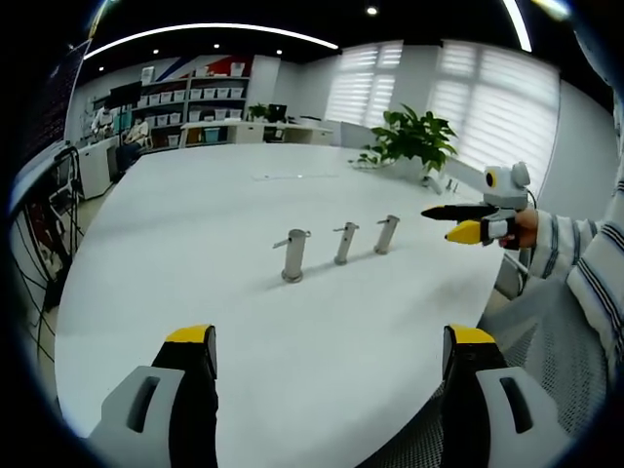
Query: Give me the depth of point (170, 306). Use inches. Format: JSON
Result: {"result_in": 6.7}
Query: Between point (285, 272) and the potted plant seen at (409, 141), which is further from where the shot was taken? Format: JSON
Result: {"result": "potted plant seen at (409, 141)"}
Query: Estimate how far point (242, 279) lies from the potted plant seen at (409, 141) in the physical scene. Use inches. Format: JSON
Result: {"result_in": 34.2}
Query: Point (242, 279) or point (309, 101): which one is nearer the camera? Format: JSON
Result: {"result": "point (242, 279)"}
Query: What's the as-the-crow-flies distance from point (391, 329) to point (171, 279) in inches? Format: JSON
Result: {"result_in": 10.8}
